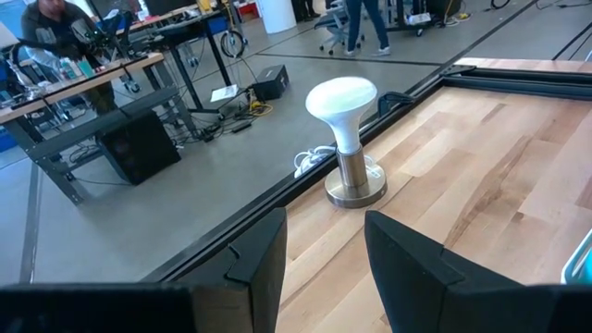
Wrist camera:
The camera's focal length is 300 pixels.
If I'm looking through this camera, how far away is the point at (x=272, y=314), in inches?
3.3 inches.
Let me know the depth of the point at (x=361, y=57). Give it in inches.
143.0 inches.
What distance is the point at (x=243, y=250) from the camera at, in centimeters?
7.3 centimeters.
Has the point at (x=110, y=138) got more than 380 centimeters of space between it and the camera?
No.
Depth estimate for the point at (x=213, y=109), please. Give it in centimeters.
314.5 centimeters.
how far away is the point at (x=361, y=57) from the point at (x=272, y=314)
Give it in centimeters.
389.0 centimeters.
